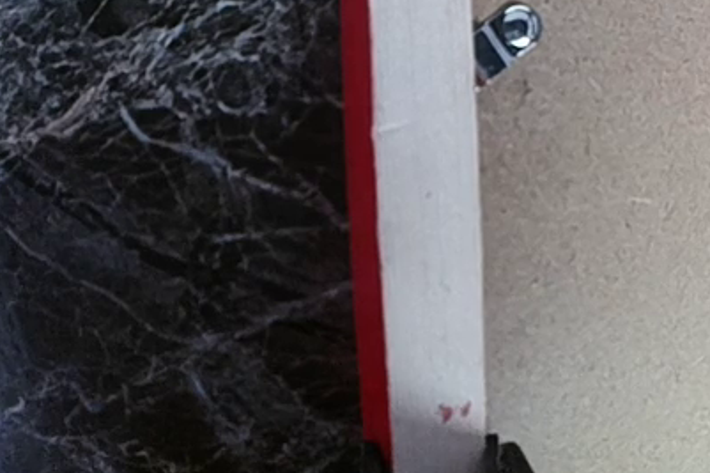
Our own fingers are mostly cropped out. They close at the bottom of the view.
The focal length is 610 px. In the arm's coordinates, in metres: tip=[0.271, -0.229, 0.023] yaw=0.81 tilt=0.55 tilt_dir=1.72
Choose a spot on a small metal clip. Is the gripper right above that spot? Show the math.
Small metal clip: pixel (507, 38)
Spot straight below the gripper: (432, 469)
Error right in the picture ≈ 0.017 m
Error up in the picture ≈ 0.073 m
Picture right, in the arm's axes = (cos(yaw), sin(yaw)) = (cos(0.81), sin(0.81)) = (0.689, 0.724)
Picture up, in the arm's axes = (-sin(yaw), cos(yaw)) = (-0.724, 0.689)
Move = error right · picture right + error up · picture up = 0.017 · (0.689, 0.724) + 0.073 · (-0.724, 0.689) = (-0.041, 0.063) m
Target = tip + move = (0.271, -0.229) + (-0.041, 0.063) = (0.230, -0.166) m
Distance to move = √((-0.041)² + 0.063²) = 0.075 m
Lined up (within 0.02 m)? 0.075 ≥ 0.02, so no
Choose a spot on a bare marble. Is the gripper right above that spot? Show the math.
Bare marble: pixel (112, 349)
Spot straight below the gripper: (432, 469)
Error right in the picture ≈ -0.051 m
Error up in the picture ≈ 0.022 m
Picture right, in the arm's axes = (cos(yaw), sin(yaw)) = (cos(0.81), sin(0.81)) = (0.689, 0.724)
Picture up, in the arm's axes = (-sin(yaw), cos(yaw)) = (-0.724, 0.689)
Move = error right · picture right + error up · picture up = -0.051 · (0.689, 0.724) + 0.022 · (-0.724, 0.689) = (-0.051, -0.022) m
Target = tip + move = (0.271, -0.229) + (-0.051, -0.022) = (0.220, -0.251) m
Distance to move = √((-0.051)² + (-0.022)²) = 0.056 m
Lined up (within 0.02 m)? 0.056 ≥ 0.02, so no
